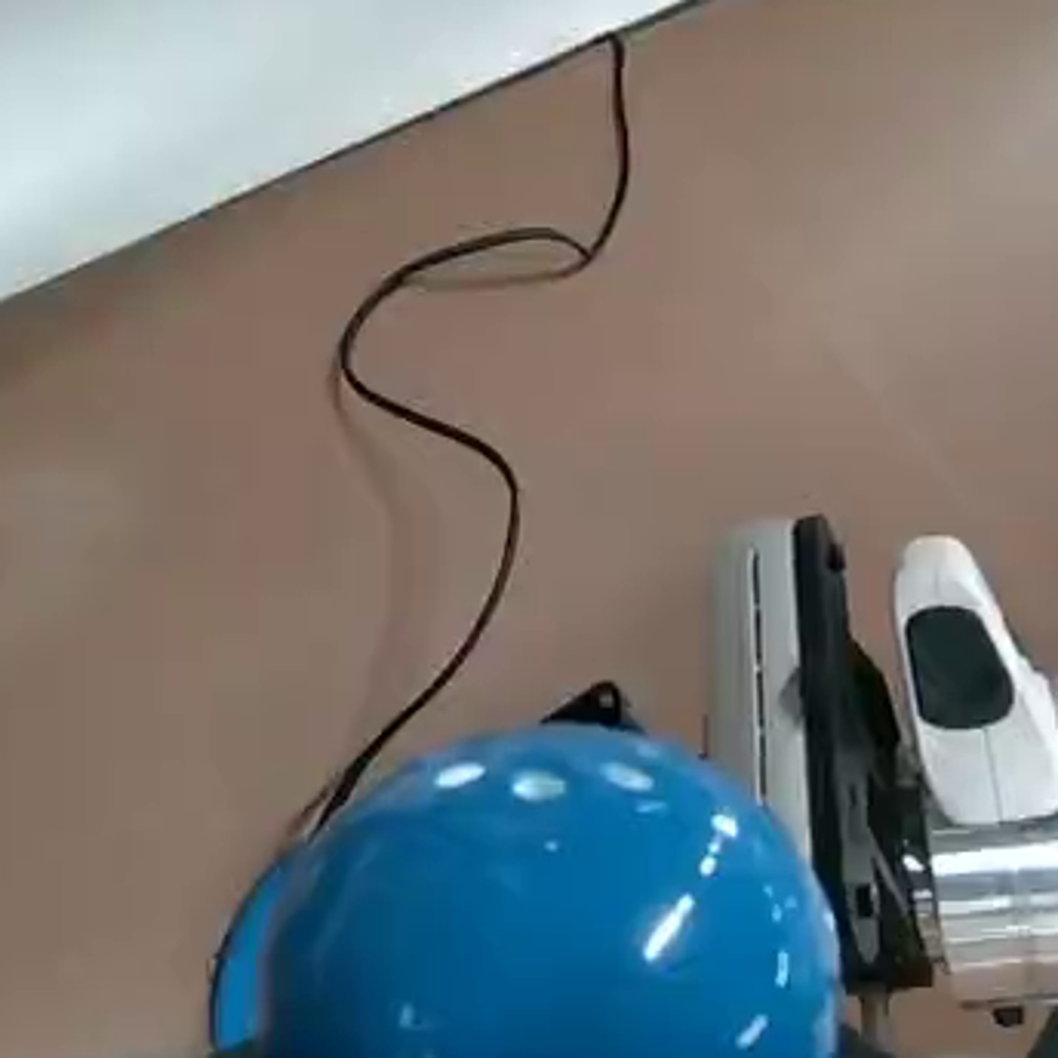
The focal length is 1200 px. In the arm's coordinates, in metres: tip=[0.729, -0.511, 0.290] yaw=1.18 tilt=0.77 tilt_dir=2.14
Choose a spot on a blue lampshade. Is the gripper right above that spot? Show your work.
Blue lampshade: at (542, 1010)
Going straight down, the gripper lands at: (591, 963)
Error right in the image ~ -0.026 m
Error up in the image ~ -0.013 m
Image right, in the arm's axes = (cos(yaw), sin(yaw)) = (cos(1.18), sin(1.18)) = (0.381, 0.925)
Image up, in the arm's axes = (-sin(yaw), cos(yaw)) = (-0.925, 0.381)
Move = error right * image right + error up * image up = -0.026 * (0.381, 0.925) + (-0.013) * (-0.925, 0.381) = (0.002, -0.029) m
Goal = tip + move = (0.729, -0.511) + (0.002, -0.029) = (0.731, -0.540) m
Length of the move = sqrt(0.002**2 + (-0.029)**2) = 0.029 m
Lined up (within 0.02 m)? 0.029 >= 0.02, so no
